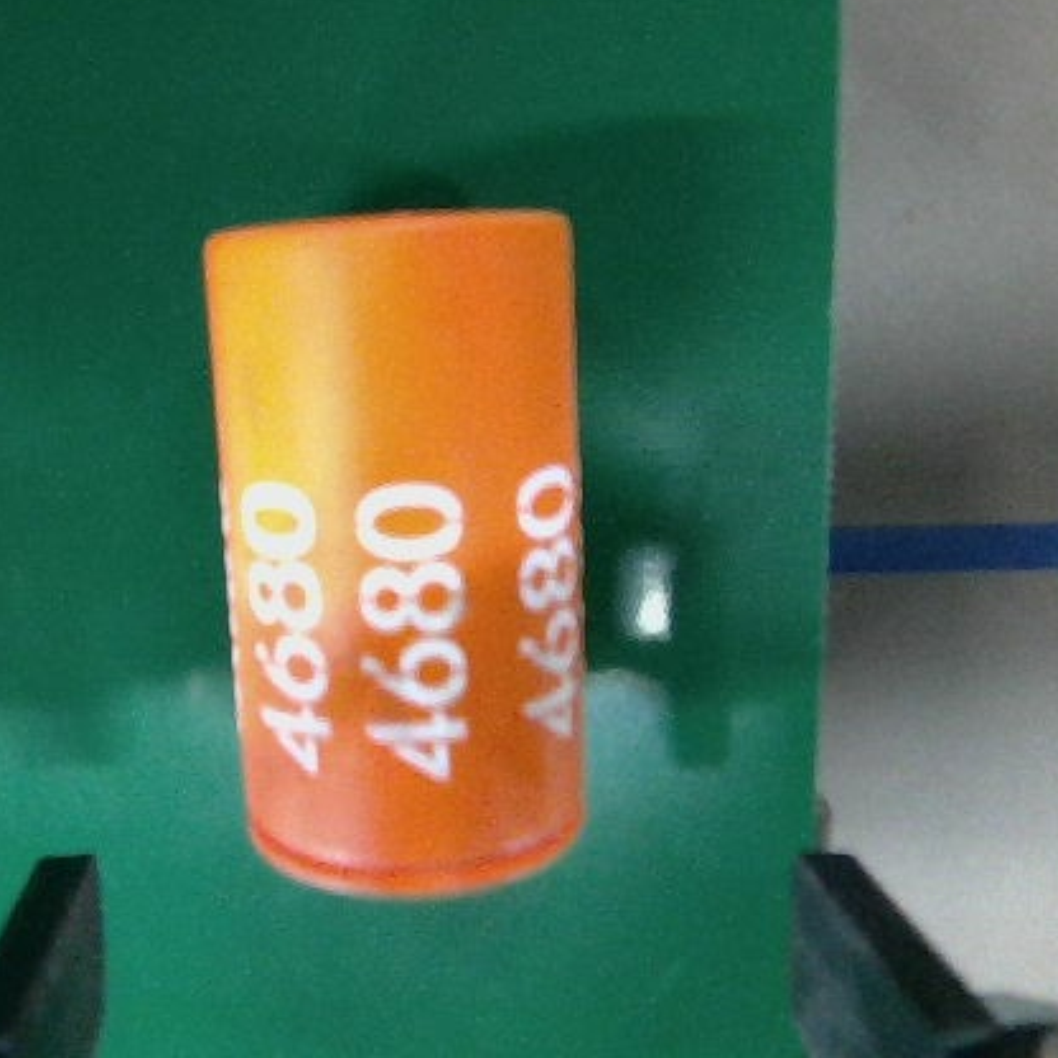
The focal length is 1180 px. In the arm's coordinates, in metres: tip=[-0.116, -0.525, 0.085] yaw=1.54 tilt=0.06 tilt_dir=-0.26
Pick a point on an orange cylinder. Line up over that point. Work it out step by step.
Orange cylinder: at (398, 553)
Spot straight below the gripper: (443, 806)
Error right in the picture ≈ -0.008 m
Error up in the picture ≈ 0.050 m
Picture right, in the arm's axes = (cos(yaw), sin(yaw)) = (cos(1.54), sin(1.54)) = (0.031, 1.000)
Picture up, in the arm's axes = (-sin(yaw), cos(yaw)) = (-1.000, 0.031)
Move = error right · picture right + error up · picture up = -0.008 · (0.031, 1.000) + 0.050 · (-1.000, 0.031) = (-0.050, -0.006) m
New position = tip + move = (-0.116, -0.525) + (-0.050, -0.006) = (-0.166, -0.531) m
Distance to move = √((-0.050)² + (-0.006)²) = 0.050 m
Lined up already (within 0.02 m)? 0.050 ≥ 0.02, so no
